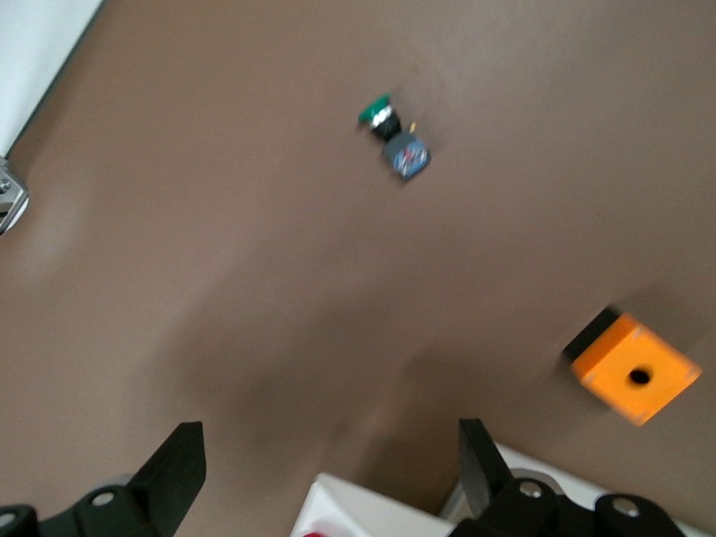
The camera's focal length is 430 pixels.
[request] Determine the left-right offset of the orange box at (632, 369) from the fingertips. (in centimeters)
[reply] 27.7 right
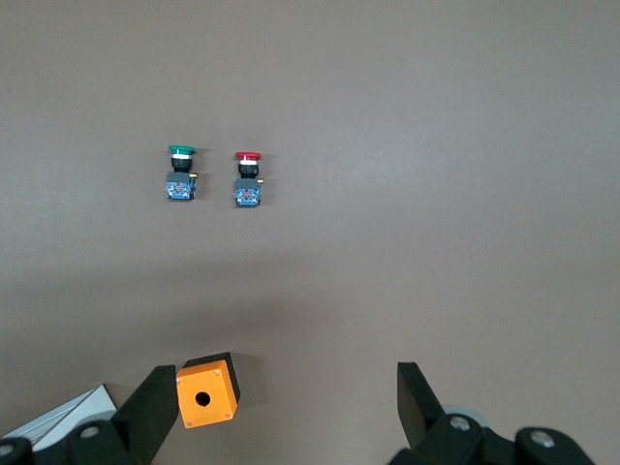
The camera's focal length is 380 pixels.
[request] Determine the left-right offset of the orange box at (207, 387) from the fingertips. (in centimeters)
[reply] 13.6 left
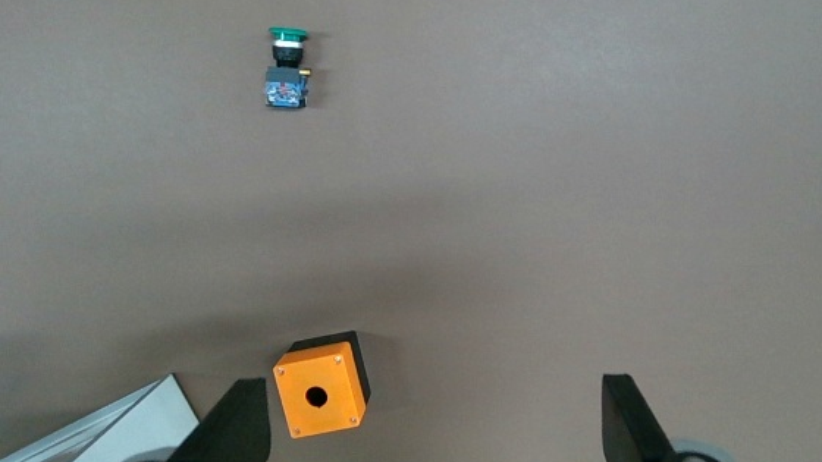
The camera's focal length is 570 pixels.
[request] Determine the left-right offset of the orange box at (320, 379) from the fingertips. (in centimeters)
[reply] 13.7 left
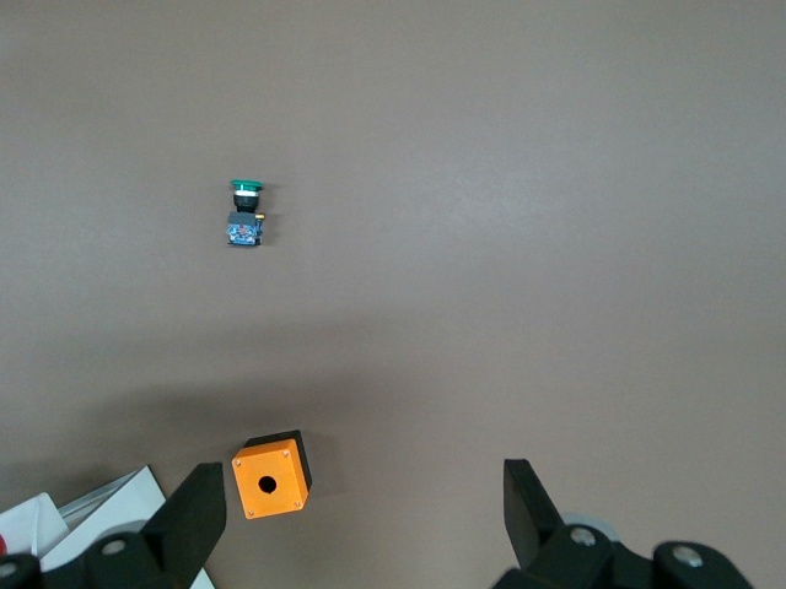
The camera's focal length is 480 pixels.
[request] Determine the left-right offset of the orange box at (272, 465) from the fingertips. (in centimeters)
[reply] 13.4 left
